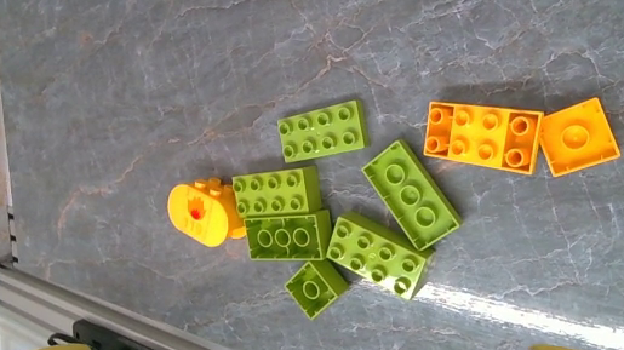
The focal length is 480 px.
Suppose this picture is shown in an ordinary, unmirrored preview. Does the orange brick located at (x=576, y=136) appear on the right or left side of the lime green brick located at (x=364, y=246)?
right
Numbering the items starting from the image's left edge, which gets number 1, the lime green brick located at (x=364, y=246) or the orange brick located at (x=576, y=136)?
the lime green brick
